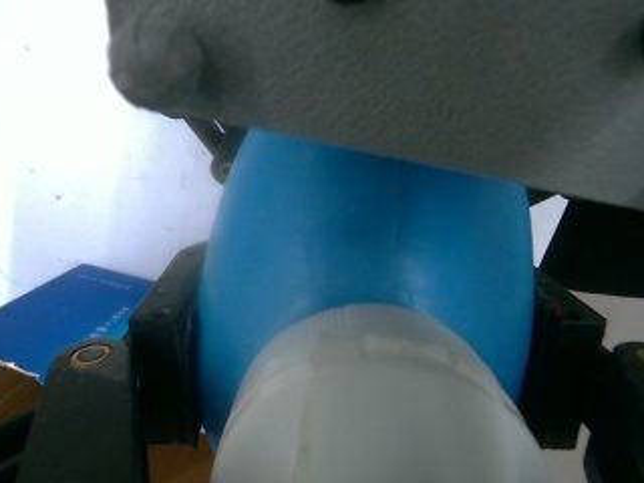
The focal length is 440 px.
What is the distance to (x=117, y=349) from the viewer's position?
7.1 centimetres

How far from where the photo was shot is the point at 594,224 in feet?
1.65

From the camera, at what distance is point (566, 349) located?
0.252 feet

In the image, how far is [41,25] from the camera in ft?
1.09

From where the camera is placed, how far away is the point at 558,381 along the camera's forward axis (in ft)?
0.26

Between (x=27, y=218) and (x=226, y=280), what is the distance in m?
0.39

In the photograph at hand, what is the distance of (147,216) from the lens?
1.224 feet

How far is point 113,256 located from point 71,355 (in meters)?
0.35

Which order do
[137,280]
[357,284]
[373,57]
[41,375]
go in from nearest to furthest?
1. [373,57]
2. [357,284]
3. [41,375]
4. [137,280]

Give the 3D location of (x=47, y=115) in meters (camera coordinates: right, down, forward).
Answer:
(-0.229, -0.105, 0.351)

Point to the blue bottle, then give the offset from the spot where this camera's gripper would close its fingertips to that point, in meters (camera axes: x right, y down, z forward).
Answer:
(365, 242), offset (0.004, -0.007, -0.043)

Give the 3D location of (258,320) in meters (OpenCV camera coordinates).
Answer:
(-0.011, 0.013, 0.072)

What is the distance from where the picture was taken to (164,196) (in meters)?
0.37

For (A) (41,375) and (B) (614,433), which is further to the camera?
(A) (41,375)

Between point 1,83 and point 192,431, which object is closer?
point 192,431

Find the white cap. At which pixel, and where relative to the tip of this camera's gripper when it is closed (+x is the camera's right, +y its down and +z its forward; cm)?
(375, 401), offset (0.3, 1.1, -6.2)

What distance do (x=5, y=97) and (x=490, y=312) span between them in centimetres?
42.1

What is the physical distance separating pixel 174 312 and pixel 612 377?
7.2 centimetres

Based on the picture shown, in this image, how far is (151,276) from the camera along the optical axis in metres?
0.39
